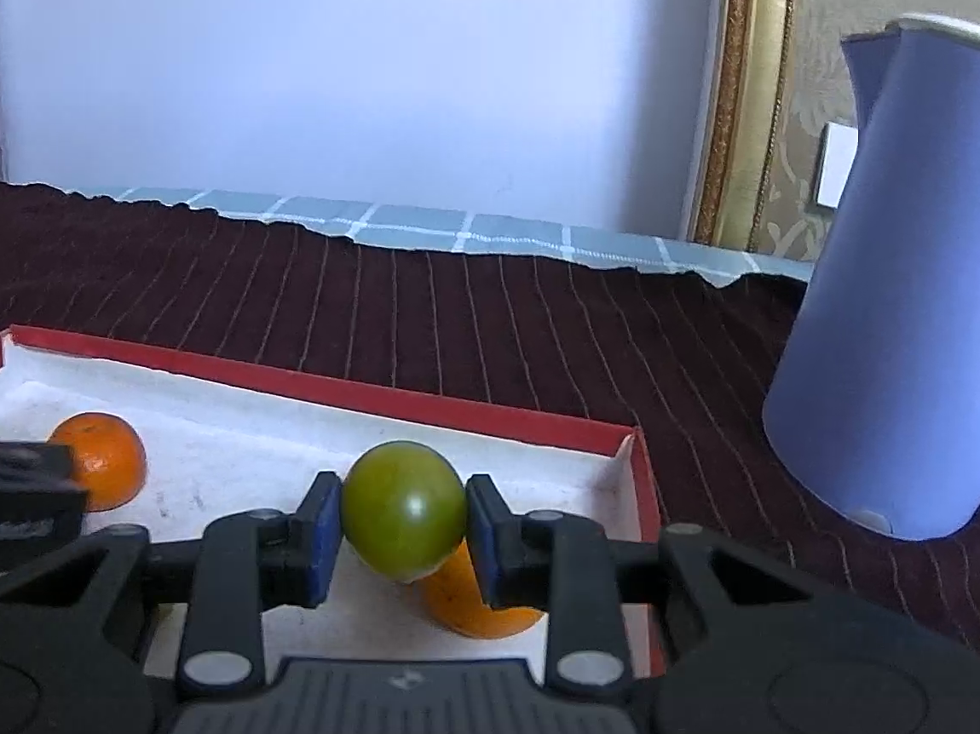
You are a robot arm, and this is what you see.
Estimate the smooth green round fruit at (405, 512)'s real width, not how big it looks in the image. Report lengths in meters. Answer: 0.028 m
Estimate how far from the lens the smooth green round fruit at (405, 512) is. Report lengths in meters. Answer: 0.122 m
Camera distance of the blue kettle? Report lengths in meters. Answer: 0.208 m
